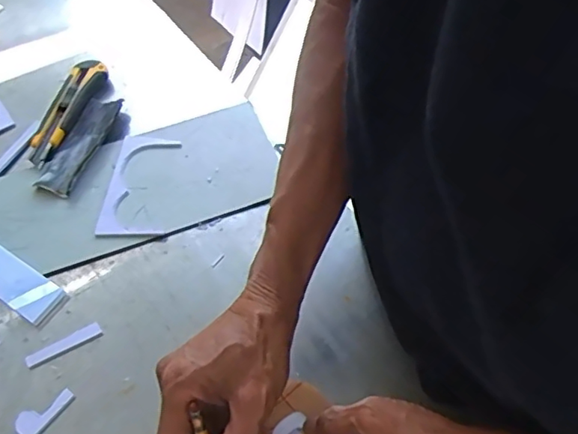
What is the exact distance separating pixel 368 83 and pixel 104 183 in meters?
0.374

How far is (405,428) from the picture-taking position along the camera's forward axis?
0.344 meters

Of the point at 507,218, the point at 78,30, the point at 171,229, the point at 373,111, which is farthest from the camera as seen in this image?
the point at 78,30

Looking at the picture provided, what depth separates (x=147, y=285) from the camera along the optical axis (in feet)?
1.724

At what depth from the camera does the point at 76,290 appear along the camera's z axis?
0.520 metres

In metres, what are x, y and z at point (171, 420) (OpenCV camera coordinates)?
(-0.072, 0.124, 0.349)

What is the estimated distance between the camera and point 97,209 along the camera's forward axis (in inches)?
22.53

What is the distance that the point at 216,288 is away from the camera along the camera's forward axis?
0.522 m

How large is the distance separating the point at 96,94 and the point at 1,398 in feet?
1.169

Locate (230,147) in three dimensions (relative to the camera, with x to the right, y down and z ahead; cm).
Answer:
(-6.4, -7.5, 61.0)

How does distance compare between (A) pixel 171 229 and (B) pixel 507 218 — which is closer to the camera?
(B) pixel 507 218

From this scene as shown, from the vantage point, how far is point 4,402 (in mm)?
470

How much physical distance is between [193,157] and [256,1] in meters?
1.147

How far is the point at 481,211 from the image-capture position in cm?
26.9

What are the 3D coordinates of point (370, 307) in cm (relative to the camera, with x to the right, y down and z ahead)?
(7.1, 7.9, 50.9)

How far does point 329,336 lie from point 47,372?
0.244 meters

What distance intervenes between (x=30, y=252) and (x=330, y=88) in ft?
1.134

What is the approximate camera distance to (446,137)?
0.865ft

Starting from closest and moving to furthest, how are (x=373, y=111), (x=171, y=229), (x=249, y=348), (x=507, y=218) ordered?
(x=507, y=218) → (x=373, y=111) → (x=249, y=348) → (x=171, y=229)

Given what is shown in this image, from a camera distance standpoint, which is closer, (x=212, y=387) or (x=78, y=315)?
(x=212, y=387)

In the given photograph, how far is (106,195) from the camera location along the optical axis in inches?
22.72

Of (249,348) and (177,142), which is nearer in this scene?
(249,348)

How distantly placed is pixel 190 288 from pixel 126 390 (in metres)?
0.104
